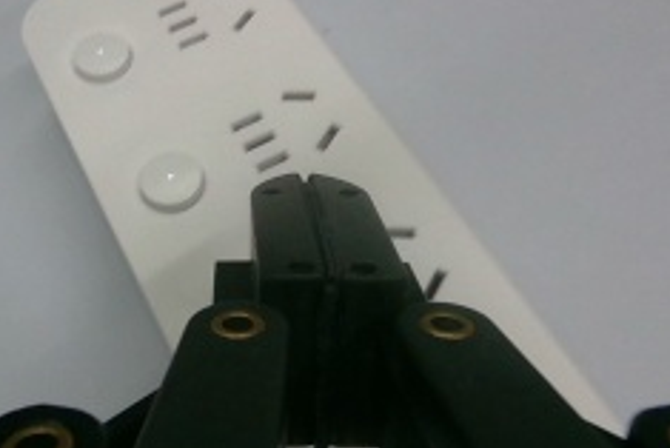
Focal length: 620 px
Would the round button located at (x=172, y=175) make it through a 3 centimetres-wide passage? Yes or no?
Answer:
Yes
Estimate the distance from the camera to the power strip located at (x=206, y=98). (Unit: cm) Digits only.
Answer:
15.0
